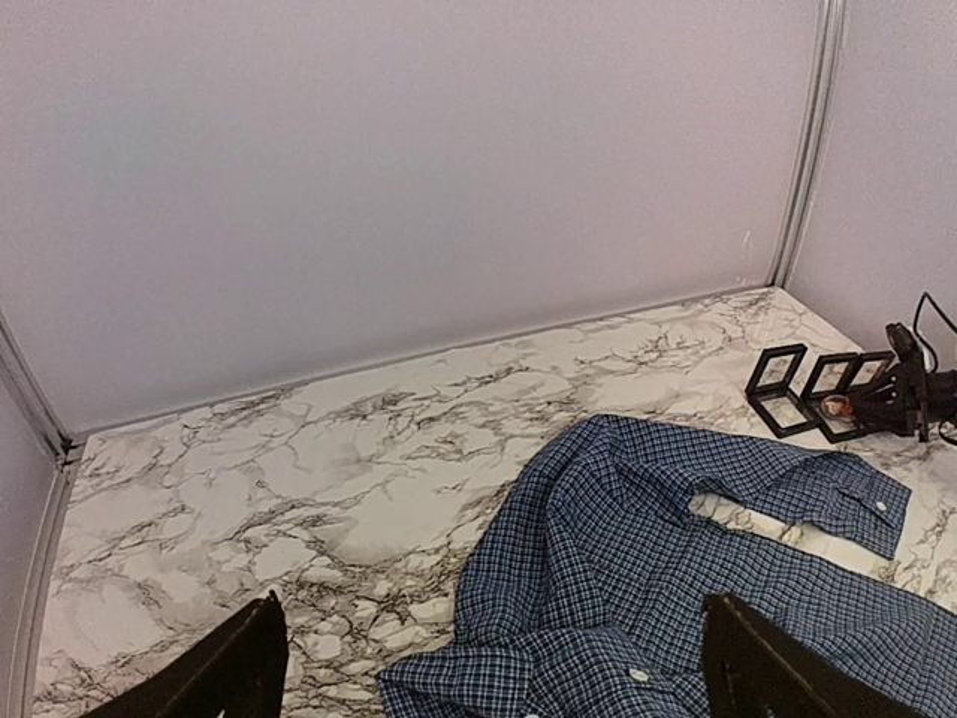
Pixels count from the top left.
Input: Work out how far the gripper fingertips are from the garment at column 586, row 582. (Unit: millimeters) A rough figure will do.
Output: Around 289 mm to the garment.
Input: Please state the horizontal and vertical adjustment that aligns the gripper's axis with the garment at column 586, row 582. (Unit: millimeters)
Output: You'd move 72 mm right and 205 mm down.
